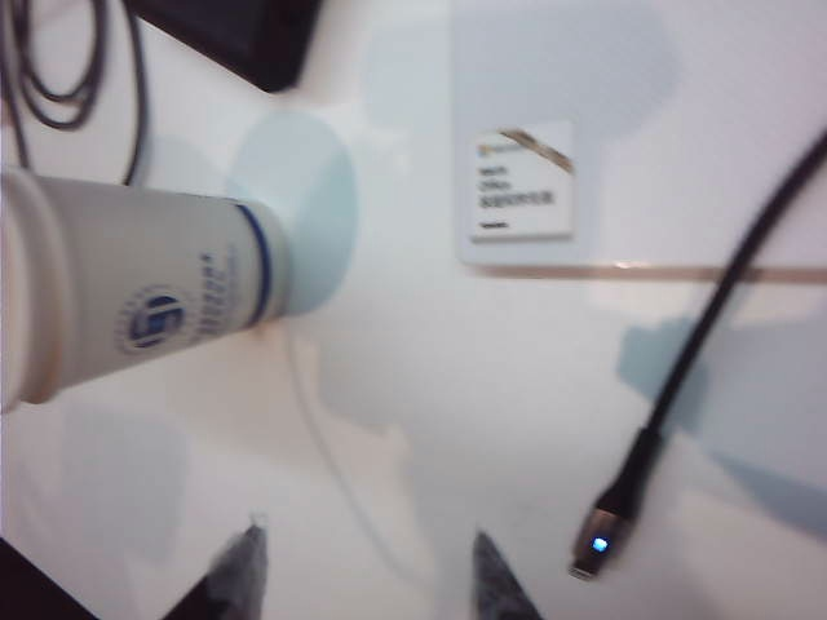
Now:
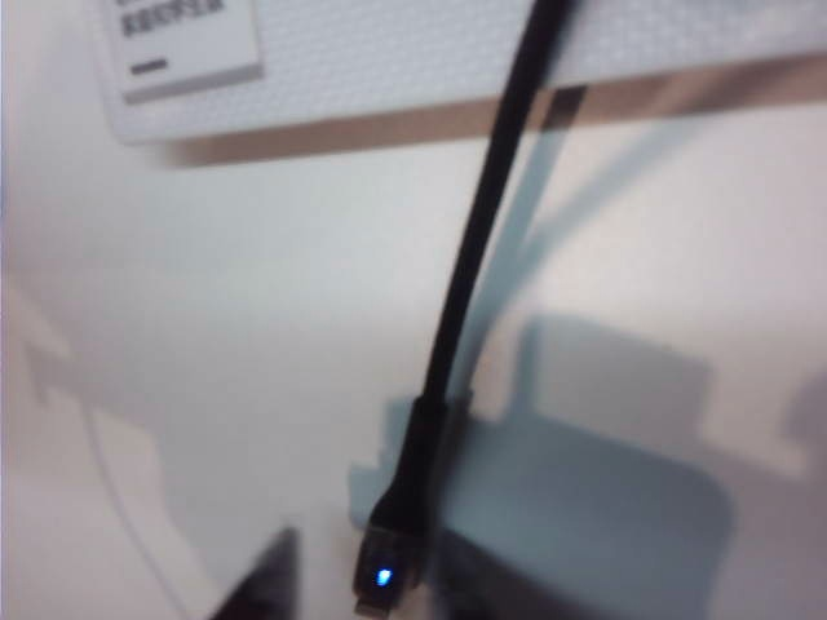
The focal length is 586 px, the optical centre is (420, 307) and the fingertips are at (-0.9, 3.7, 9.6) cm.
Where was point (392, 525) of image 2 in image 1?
[610, 509]
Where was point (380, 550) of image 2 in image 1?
[598, 526]
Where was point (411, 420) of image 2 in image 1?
[638, 440]
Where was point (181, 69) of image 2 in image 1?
[517, 230]
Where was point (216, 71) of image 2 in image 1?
[541, 234]
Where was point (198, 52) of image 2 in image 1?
[531, 222]
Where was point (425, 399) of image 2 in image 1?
[649, 430]
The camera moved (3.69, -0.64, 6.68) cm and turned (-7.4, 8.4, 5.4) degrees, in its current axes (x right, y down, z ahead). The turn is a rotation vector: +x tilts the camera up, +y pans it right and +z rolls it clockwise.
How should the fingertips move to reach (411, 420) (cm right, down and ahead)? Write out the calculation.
Match in image 1: (638, 440)
Lens distortion: small
Without the rotation = (638, 440) rotated by (7.4, -8.4, -5.4) degrees = (549, 343)
Parallax in x = 549 − 411 = 138 px
Pixels from centre = 549 − 420 = 129 px
Depth = (focal length × move right − pixels from centre × move ahead) ÷ parallax = (586 × 3.69 − 129 × 6.68) ÷ 138 = (2162.34 − 861.72) ÷ 138 = 1300.62 ÷ 138 = 9.4 cm
Right of the camera = (x − centre x) × depth ÷ focal length = (411 − 420) × 9.4 ÷ 586 = -0.1 cm
Down from the camera = (y − centre y) × depth ÷ focal length = (420 − 307) × 9.4 ÷ 586 = 1.8 cm
From the fingertips = (right, down, depth) − fingertips = (-0.1, 1.8, 9.4) − (-0.9, 3.7, 9.6) = (0.8, -1.9, -0.2) cm
Between the fingers? maybe
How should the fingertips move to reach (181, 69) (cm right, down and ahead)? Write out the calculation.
Match in image 1: (517, 230)
Lens distortion: small
Without the rotation = (517, 230) rotated by (7.4, -8.4, -5.4) degrees = (420, 148)
Parallax in x = 420 − 181 = 239 px
Pixels from centre = 420 − 420 = 0 px
Depth = (focal length × move right − pixels from centre × move ahead) ÷ parallax = (586 × 3.69 − 0 × 6.68) ÷ 239 = (2162.34 − 0) ÷ 239 = 2162.34 ÷ 239 = 9.0 cm
Right of the camera = (x − centre x) × depth ÷ focal length = (181 − 420) × 9.0 ÷ 586 = -3.7 cm
Down from the camera = (y − centre y) × depth ÷ focal length = (69 − 307) × 9.0 ÷ 586 = -3.7 cm
From the fingertips = (right, down, depth) − fingertips = (-3.7, -3.7, 9.0) − (-0.9, 3.7, 9.6) = (-2.8, -7.4, -0.6) cm
Between the fingers? no
